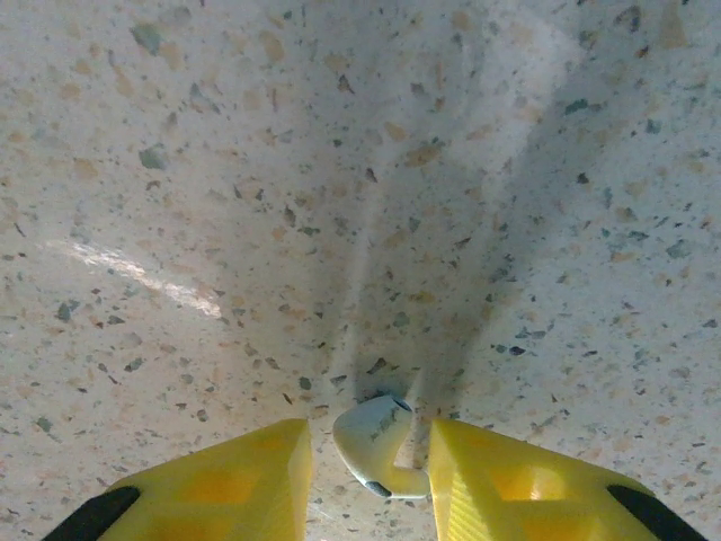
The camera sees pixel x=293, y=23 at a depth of 0.061 metres.
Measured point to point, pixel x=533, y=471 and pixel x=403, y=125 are 0.058 metres apart.
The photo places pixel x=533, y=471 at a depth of 0.070 metres.
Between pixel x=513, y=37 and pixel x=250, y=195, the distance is 0.046 metres.
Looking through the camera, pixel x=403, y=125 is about 0.068 metres away.
